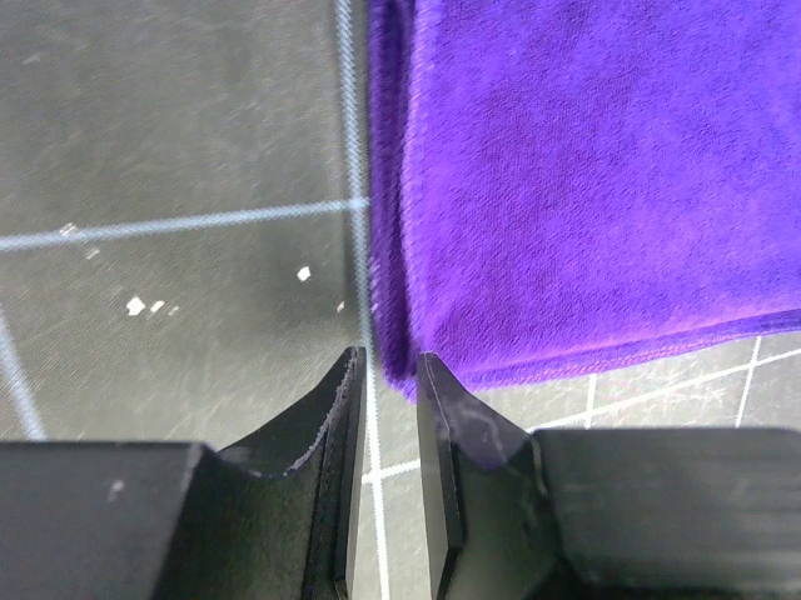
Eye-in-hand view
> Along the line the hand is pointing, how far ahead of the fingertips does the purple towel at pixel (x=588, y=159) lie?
7.2 centimetres
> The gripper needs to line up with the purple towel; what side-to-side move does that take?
7.2 centimetres right
